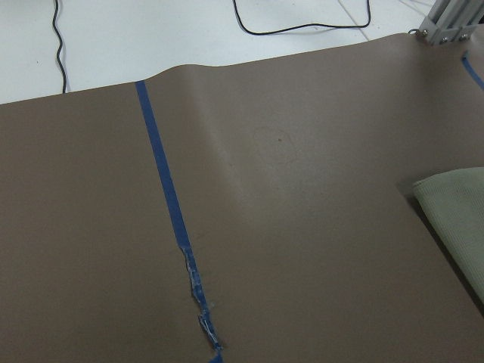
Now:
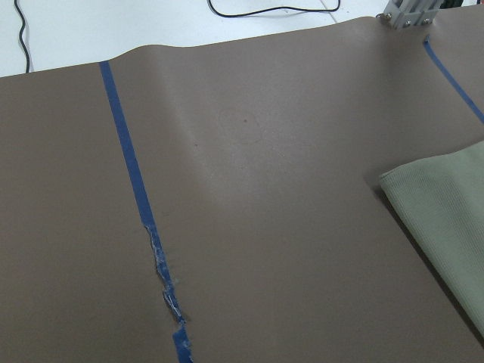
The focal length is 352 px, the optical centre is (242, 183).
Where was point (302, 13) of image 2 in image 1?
[331, 29]
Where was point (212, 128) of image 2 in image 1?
[246, 147]
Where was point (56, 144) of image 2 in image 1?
[93, 163]
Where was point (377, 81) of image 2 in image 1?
[414, 99]
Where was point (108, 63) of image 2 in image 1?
[144, 82]
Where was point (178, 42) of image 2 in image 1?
[208, 61]
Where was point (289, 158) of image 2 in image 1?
[325, 178]
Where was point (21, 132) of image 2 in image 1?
[60, 152]
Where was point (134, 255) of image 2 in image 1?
[170, 277]
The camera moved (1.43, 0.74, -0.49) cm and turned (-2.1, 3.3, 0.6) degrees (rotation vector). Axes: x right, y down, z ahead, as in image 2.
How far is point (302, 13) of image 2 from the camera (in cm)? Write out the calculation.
Match in image 1: (331, 29)
Lens distortion: small
Corrected for the turn = (331, 29) rotated by (2.1, -3.3, -0.6) degrees = (309, 15)
Shift in x = 309 − 302 = 7 px, too small to triangulate
Depth by eye ≈ 63.6 cm
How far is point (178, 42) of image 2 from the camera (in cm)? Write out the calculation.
Match in image 1: (208, 61)
Lens distortion: small
Corrected for the turn = (208, 61) rotated by (2.1, -3.3, -0.6) degrees = (185, 46)
Shift in x = 185 − 178 = 7 px, too small to triangulate
Depth by eye ≈ 55.8 cm
